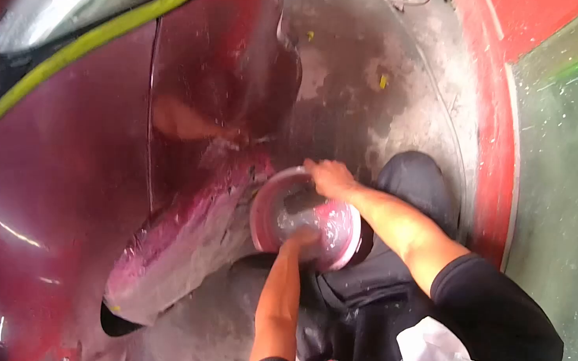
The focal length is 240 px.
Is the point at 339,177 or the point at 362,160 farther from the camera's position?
the point at 362,160

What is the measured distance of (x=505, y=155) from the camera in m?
0.468

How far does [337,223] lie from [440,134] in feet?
1.577

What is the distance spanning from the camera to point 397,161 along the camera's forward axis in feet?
1.469

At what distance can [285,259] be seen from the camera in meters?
0.502

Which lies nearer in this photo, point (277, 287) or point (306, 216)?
point (277, 287)

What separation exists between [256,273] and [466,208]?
2.270 feet

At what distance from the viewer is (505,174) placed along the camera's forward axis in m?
0.467

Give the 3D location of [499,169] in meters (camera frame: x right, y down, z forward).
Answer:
(0.603, -0.045, 0.500)

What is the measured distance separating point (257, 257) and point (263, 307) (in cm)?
18.4

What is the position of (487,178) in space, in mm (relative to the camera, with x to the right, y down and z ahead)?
(604, -17, 553)

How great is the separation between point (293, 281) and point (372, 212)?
0.686 feet

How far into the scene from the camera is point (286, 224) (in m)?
0.661

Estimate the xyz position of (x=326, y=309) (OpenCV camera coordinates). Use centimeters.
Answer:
(7.5, 27.2, 45.0)

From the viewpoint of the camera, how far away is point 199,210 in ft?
1.324

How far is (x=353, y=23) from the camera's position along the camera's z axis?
806 mm

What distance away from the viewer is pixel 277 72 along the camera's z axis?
0.482m

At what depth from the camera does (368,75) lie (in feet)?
2.552

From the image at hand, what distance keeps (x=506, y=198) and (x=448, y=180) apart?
0.230m

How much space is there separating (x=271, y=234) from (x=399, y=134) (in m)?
0.519
